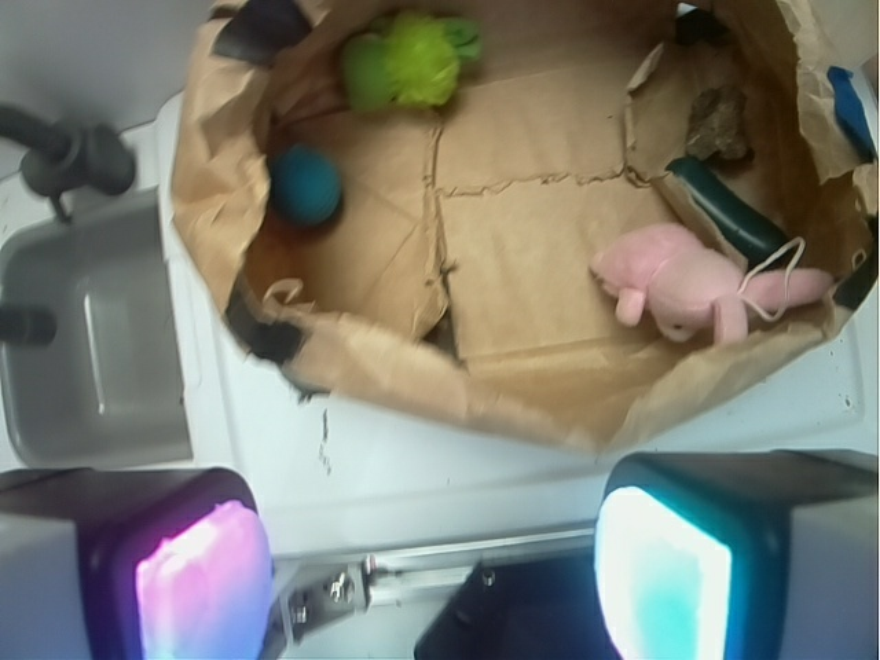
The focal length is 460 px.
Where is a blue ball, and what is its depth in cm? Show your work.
Pixel: (307, 186)
Edge pixels: (305, 147), (305, 226)
Apparent size = 226 - 147 = 79 px
Physical size ≈ 4.2 cm
Distance = focal length · physical size / apparent size = 460 · 4.2 / 79 = 24.5 cm
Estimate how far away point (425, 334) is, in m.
0.241
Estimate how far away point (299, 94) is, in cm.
24.7
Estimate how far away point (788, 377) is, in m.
0.225
